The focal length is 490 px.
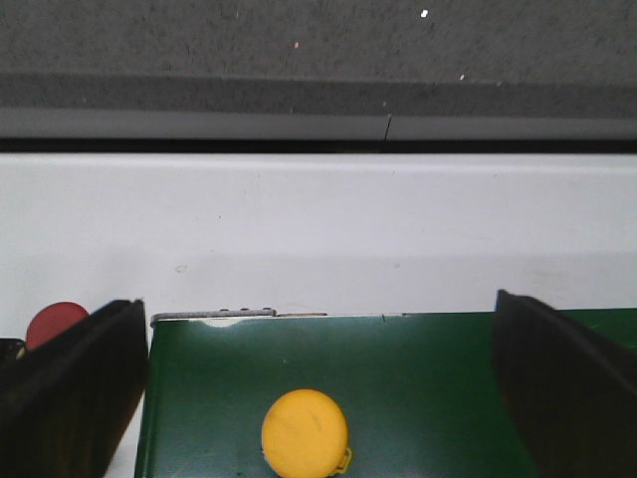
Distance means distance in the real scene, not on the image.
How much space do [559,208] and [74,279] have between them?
41.8cm

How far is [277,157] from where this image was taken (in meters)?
0.461

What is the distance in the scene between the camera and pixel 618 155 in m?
0.479

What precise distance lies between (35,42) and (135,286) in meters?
0.207

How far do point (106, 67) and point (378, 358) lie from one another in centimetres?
29.4

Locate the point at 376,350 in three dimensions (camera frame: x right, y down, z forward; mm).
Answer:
(36, 83, 303)

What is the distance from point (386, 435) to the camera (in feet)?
0.918

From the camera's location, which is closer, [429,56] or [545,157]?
[429,56]

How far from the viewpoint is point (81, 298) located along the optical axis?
381 millimetres

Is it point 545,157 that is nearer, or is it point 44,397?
point 44,397

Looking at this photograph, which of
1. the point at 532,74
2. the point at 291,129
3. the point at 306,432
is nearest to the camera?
the point at 306,432

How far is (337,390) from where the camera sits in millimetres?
291

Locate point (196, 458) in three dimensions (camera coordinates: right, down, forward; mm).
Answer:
(-67, 133, 270)

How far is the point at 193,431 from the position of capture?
27.7 centimetres

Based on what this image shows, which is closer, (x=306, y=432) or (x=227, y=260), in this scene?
(x=306, y=432)

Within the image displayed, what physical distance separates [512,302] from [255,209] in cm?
35.0

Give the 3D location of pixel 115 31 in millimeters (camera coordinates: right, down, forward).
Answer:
(-164, -149, 396)

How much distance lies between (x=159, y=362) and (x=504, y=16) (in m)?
0.391

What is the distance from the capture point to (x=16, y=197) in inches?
16.71

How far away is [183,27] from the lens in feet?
1.321

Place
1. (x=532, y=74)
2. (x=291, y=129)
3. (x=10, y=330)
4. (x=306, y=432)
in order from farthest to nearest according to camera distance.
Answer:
1. (x=291, y=129)
2. (x=532, y=74)
3. (x=10, y=330)
4. (x=306, y=432)

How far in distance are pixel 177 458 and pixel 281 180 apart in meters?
0.246

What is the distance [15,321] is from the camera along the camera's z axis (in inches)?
14.54
